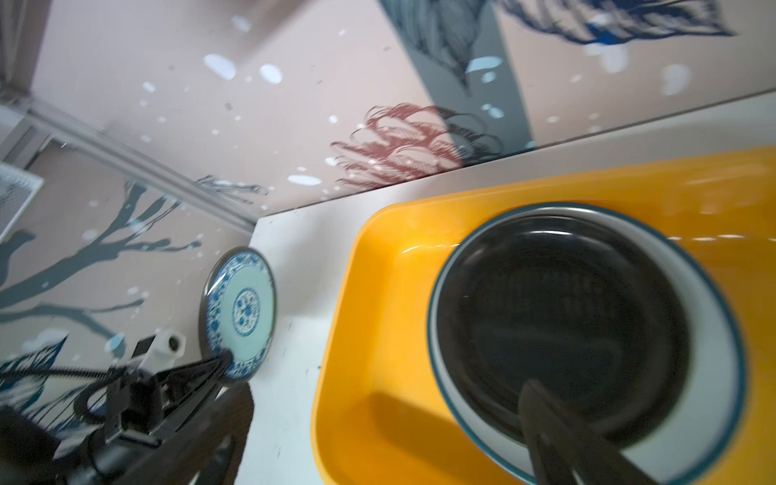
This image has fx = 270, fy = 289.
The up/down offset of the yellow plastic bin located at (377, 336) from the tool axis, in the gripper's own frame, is 15.2 centimeters down.
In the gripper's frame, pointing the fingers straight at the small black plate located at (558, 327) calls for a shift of 12.7 centimeters right and 5.6 centimeters down.
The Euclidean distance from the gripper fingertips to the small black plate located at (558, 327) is 16.4 centimeters.
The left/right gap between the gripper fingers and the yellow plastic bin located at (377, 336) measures 0.8 centimeters left.
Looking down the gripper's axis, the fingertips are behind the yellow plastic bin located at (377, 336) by 17.6 centimeters.
